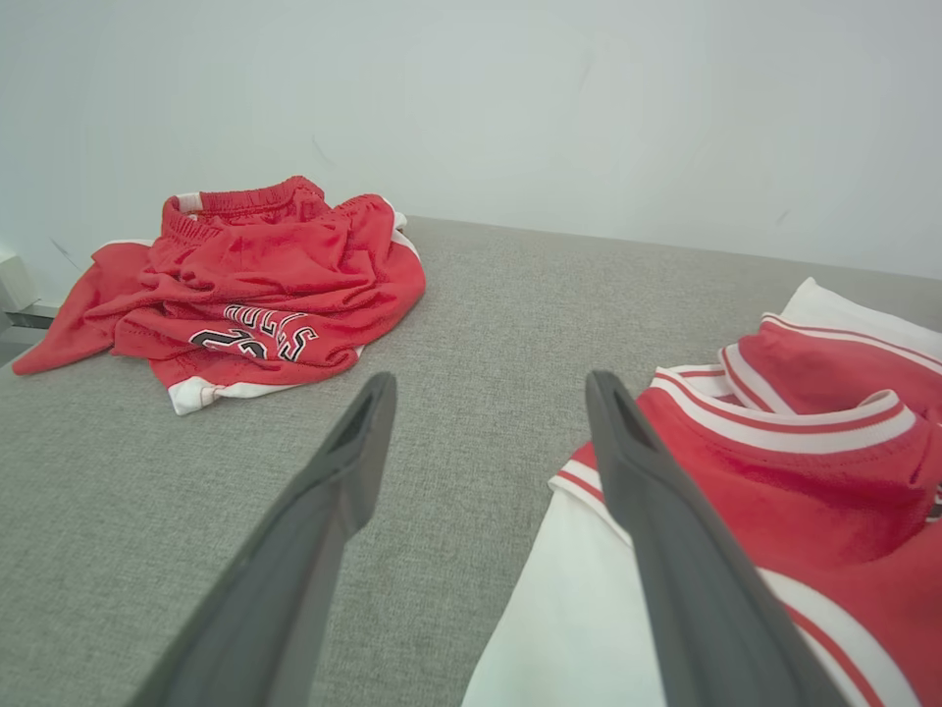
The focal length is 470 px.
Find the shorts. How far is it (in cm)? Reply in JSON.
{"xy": [249, 290], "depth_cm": 25.3}
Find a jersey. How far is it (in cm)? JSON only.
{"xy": [838, 471], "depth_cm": 18.0}
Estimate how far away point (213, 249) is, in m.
0.297
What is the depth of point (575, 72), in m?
0.504
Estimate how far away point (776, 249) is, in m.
0.581
